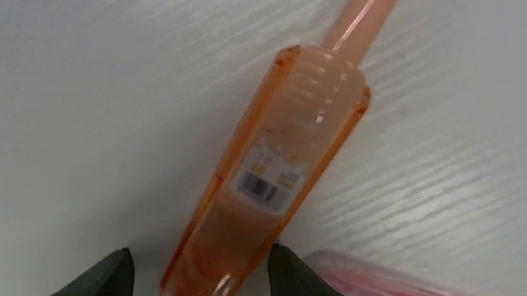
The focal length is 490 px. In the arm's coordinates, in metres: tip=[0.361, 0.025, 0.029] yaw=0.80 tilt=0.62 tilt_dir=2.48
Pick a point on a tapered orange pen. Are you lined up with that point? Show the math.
Tapered orange pen: pixel (310, 100)
Where the gripper would land if it went straight down: (200, 259)
Gap right in the picture: about 0.030 m
Gap up in the picture: about 0.048 m
Picture right, in the arm's axes = (cos(yaw), sin(yaw)) = (cos(0.80), sin(0.80)) = (0.697, 0.717)
Picture up, in the arm's axes = (-sin(yaw), cos(yaw)) = (-0.717, 0.697)
Move = gap right * picture right + gap up * picture up = 0.030 * (0.697, 0.717) + 0.048 * (-0.717, 0.697) = (-0.014, 0.055) m
New position = tip + move = (0.361, 0.025) + (-0.014, 0.055) = (0.347, 0.080) m
Length of the move = sqrt((-0.014)^2 + 0.055^2) = 0.057 m
Lined up (within 0.02 m)? 0.057 >= 0.02, so no
